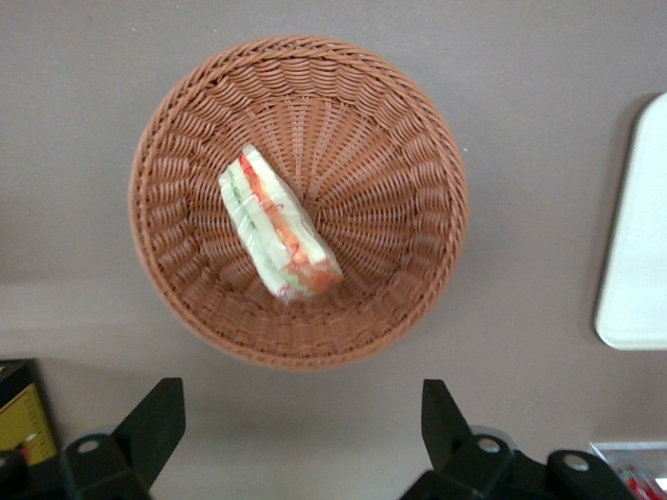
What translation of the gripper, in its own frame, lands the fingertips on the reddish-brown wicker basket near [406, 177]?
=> right 81 mm, up 88 mm, forward 240 mm
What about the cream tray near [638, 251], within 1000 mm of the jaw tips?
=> yes
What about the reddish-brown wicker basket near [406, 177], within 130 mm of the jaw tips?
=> no
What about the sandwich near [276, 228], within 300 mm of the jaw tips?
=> yes
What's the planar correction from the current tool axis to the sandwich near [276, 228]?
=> left 31 mm, up 49 mm
